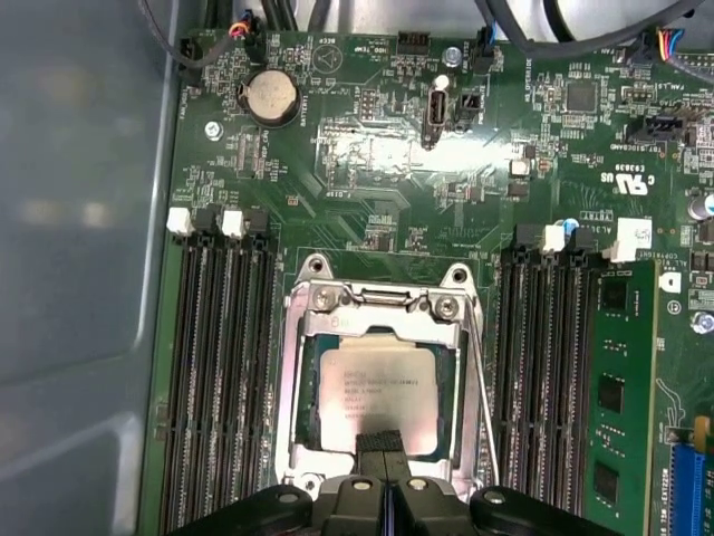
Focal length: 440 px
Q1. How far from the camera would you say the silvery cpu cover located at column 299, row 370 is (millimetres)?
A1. About 168 millimetres.

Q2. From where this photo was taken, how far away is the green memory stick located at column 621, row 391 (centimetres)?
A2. About 14.5 centimetres.

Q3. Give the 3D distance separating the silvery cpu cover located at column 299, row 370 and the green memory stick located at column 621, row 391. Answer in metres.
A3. About 0.111 metres.

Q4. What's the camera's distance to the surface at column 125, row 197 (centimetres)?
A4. About 15.5 centimetres.

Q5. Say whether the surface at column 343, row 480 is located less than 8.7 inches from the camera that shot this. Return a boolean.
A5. True

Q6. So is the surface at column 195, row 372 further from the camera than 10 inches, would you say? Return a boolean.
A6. False

